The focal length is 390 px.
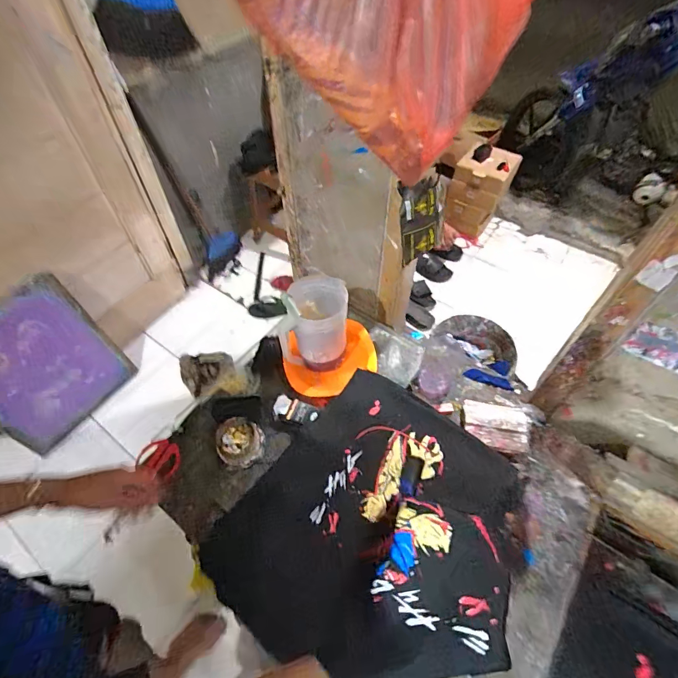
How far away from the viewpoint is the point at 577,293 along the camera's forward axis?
2.248 metres

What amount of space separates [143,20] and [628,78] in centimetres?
221.4

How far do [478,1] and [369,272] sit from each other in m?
0.684

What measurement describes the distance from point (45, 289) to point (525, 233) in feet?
8.448

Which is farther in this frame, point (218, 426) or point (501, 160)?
point (501, 160)

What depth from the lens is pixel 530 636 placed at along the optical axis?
2.211ft

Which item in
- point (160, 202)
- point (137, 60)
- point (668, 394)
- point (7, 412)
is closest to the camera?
point (668, 394)

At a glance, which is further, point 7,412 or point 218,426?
point 7,412

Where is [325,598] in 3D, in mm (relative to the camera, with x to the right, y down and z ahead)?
(-23, 444, 669)

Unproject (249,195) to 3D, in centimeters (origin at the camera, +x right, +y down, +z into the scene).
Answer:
(-56.7, -91.1, 248.6)

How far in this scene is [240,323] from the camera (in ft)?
6.752

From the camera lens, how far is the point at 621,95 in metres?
2.024

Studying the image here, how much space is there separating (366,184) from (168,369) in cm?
148.0

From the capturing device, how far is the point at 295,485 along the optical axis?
0.766m

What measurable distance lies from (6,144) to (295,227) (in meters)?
1.196

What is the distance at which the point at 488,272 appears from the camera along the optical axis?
2.360 m

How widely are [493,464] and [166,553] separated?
112.8 cm

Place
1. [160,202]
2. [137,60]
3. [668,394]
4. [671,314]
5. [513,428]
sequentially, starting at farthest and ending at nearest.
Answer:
1. [160,202]
2. [137,60]
3. [513,428]
4. [668,394]
5. [671,314]

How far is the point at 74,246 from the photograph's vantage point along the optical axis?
170.0cm

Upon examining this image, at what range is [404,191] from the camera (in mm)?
768

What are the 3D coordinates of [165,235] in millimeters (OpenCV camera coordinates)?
(-917, -545, 2071)

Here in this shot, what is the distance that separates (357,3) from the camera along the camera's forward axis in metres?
0.427

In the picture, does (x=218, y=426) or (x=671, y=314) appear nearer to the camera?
(x=671, y=314)
